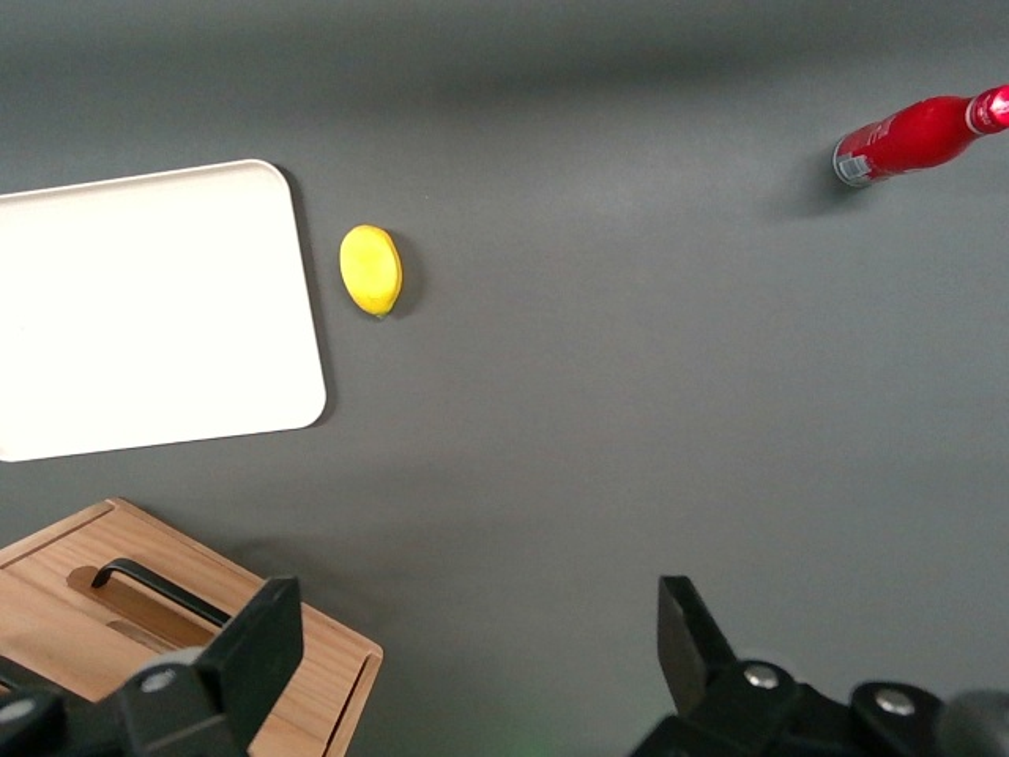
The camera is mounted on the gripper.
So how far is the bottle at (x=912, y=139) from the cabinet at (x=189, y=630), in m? About 0.735 m.
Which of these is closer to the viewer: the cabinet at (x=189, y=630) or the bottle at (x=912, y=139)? The bottle.
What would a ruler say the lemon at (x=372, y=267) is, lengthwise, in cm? About 8.5 cm.
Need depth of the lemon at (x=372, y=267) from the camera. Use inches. About 22.6 in.
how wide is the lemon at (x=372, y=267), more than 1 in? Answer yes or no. Yes.
